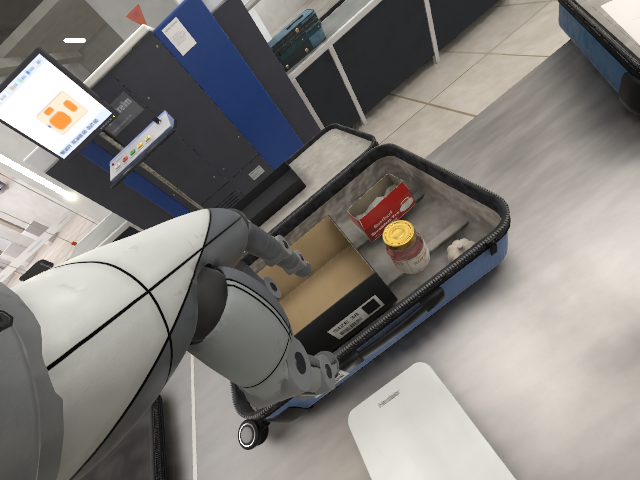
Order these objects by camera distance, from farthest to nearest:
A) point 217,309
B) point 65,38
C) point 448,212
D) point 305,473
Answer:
point 65,38 > point 448,212 > point 305,473 > point 217,309

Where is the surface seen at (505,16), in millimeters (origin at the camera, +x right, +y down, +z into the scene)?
(1606, -1936, 2227)

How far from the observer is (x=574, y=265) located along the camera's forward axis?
0.405 meters

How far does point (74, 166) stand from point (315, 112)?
1.793m

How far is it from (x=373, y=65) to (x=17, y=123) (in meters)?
2.321

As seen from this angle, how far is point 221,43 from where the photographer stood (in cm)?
160.1

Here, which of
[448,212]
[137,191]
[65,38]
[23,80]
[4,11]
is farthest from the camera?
[65,38]

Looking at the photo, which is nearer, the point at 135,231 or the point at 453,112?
the point at 453,112

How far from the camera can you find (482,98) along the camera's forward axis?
1.836 meters

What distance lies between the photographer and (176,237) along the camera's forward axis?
3.24 inches

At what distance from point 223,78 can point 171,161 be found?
686 millimetres

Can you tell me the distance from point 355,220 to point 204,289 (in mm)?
513

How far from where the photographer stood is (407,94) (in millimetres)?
2356

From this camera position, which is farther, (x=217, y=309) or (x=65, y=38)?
(x=65, y=38)

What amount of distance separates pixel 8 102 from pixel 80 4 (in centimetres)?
576.6

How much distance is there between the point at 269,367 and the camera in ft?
0.302

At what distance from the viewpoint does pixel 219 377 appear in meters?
0.652

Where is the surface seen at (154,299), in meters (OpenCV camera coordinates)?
(-0.039, 0.014, 0.061)

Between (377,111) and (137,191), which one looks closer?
(137,191)

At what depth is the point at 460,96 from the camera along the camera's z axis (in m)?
1.968

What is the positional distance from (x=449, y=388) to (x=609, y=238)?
34.1 centimetres

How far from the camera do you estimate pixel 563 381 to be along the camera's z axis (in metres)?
0.344

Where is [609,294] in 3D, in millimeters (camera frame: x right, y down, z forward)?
(412, 78, 366)
